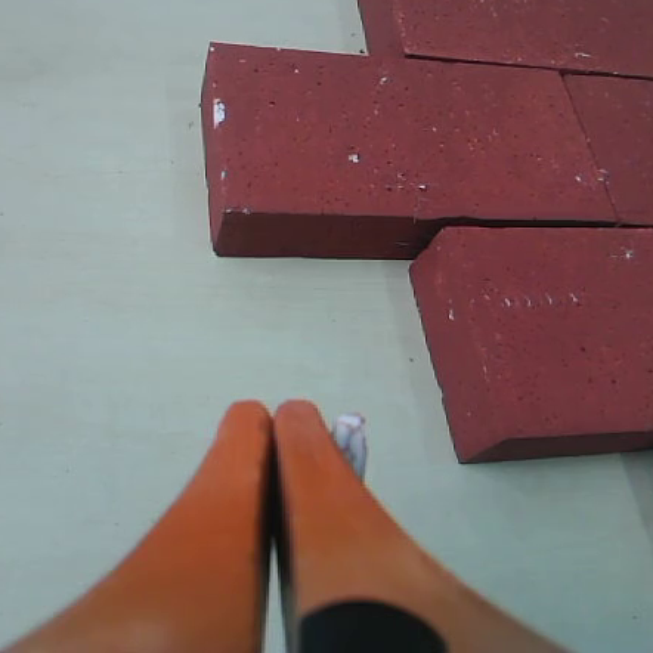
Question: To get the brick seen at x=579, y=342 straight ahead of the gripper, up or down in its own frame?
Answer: down

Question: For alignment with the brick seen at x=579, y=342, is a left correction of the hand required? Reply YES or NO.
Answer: NO

